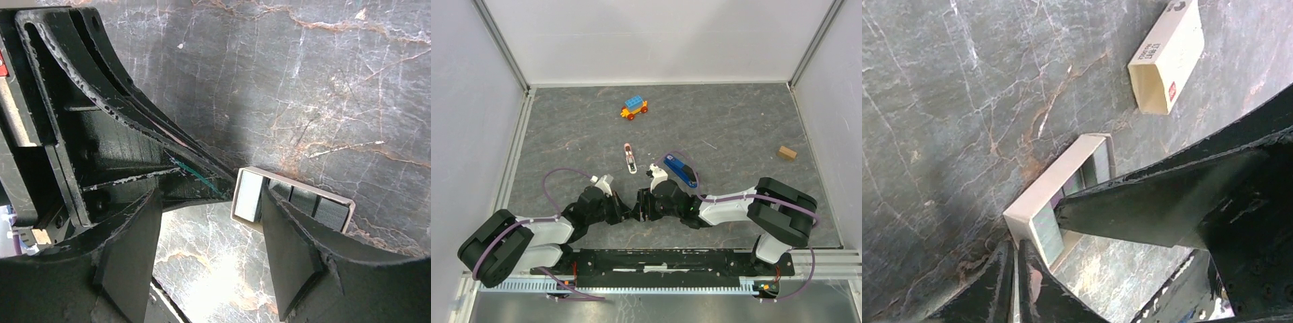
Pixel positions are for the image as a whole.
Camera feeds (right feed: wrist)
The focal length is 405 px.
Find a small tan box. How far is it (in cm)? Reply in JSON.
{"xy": [1168, 43], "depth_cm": 19.0}
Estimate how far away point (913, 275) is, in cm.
12.2
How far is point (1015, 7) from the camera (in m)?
0.13
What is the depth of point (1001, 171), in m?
0.14
